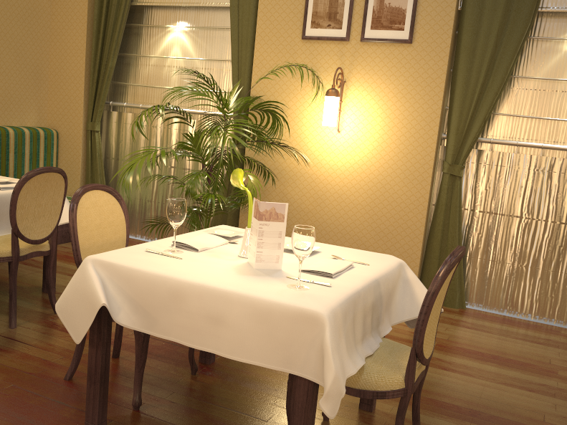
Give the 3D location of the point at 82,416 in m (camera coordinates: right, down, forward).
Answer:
(-0.88, 0.89, 2.73)

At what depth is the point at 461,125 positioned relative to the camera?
492cm

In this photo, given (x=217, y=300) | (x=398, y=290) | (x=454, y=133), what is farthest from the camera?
(x=454, y=133)

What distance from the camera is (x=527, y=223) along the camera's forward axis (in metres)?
4.95

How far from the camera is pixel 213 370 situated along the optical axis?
11.1 ft

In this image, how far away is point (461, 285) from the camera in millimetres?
5083

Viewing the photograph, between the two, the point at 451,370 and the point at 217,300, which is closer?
the point at 217,300

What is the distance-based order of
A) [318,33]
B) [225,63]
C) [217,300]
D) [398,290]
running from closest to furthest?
[217,300], [398,290], [318,33], [225,63]

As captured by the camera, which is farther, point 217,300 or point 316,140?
point 316,140

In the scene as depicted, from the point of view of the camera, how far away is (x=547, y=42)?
483 cm

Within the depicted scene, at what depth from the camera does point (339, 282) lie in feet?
8.16

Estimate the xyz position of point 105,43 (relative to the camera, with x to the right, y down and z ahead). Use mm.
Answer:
(-1746, -1661, 6209)

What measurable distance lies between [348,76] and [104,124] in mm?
2707

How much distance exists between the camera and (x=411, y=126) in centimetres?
505

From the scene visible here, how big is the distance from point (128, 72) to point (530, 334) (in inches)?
173

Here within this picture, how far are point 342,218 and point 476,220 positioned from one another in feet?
3.49

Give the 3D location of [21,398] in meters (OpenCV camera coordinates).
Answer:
(-1.19, 0.85, 2.82)

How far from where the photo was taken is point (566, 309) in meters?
4.89

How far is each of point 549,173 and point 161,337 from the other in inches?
141

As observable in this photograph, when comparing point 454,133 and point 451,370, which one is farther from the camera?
point 454,133

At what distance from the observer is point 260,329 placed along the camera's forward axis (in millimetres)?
2183

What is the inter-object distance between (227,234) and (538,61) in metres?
3.07

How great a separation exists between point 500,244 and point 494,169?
58 centimetres
